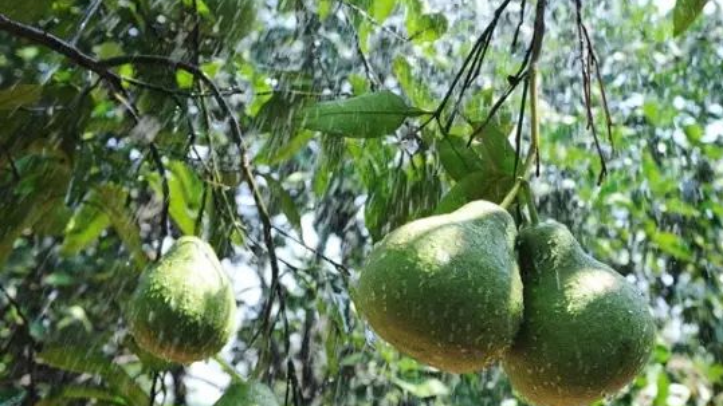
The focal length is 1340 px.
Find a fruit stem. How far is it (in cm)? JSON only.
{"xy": [519, 178], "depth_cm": 126.2}
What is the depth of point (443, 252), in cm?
115.7
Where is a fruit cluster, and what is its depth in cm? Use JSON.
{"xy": [507, 306], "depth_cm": 115.5}
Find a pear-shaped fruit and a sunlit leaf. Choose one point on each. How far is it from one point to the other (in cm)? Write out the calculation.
Pear-shaped fruit: at (574, 323), depth ≈ 116.8 cm
Sunlit leaf: at (358, 115), depth ≈ 138.1 cm
Difference in the image plane ≈ 27.6 cm
Depth difference = 138.1 - 116.8 = 21.3 cm
Straight-line distance = √(difference in the image plane² + depth difference²) = √(27.6² + 21.3²) = 34.9 cm
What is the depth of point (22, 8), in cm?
203.3
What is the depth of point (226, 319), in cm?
162.2
